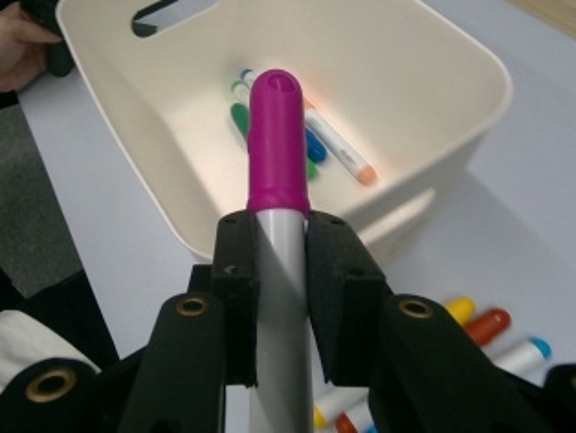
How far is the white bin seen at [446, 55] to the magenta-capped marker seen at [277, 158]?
6.4 inches
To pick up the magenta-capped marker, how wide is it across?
0.7 inches
